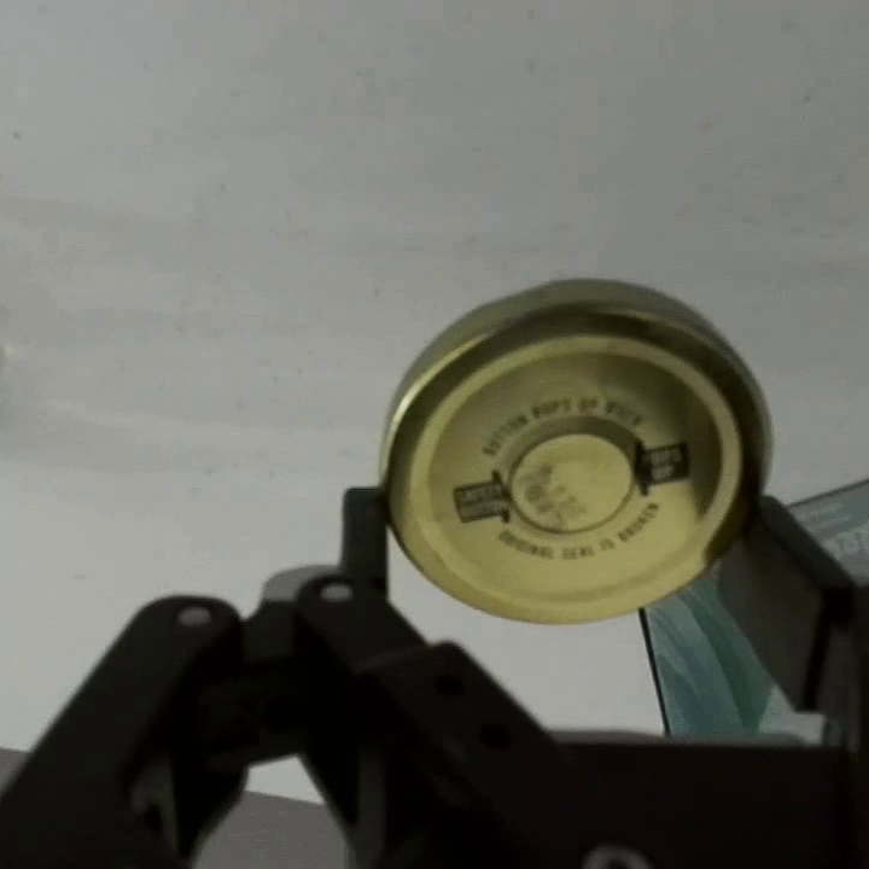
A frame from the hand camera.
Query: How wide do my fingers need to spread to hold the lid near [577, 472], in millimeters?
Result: 67 mm
